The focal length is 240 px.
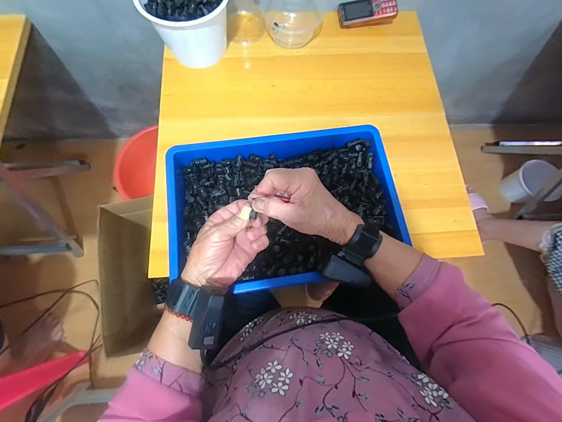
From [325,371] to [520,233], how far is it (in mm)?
914

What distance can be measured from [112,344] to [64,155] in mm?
898

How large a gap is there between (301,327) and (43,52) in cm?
94.9

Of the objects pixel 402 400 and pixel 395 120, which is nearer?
pixel 402 400

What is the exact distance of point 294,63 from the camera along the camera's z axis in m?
0.535

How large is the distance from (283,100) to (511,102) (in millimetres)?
1170

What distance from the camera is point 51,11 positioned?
0.542 m

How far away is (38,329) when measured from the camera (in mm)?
780

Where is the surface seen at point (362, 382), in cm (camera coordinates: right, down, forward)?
(9.1, 19.1, 27.0)

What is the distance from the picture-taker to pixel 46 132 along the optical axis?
2.999 feet

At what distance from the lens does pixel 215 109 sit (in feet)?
1.691

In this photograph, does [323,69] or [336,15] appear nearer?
[323,69]

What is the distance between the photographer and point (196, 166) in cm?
42.5

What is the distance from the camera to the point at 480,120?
1.076m

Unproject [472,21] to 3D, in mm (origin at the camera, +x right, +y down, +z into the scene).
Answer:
(512, -506, 648)

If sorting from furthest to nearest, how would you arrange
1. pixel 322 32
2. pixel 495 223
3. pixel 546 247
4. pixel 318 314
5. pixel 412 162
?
pixel 495 223 → pixel 546 247 → pixel 322 32 → pixel 412 162 → pixel 318 314

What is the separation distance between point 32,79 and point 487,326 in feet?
3.891

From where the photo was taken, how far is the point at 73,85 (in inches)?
30.20

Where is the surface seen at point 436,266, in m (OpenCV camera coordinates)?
(0.199, 0.070, 0.309)

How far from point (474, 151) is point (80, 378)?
1.795 m

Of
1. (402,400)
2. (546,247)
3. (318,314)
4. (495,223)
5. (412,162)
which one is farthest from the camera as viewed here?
(495,223)

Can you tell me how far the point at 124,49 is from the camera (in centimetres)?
64.1

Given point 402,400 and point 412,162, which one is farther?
point 412,162
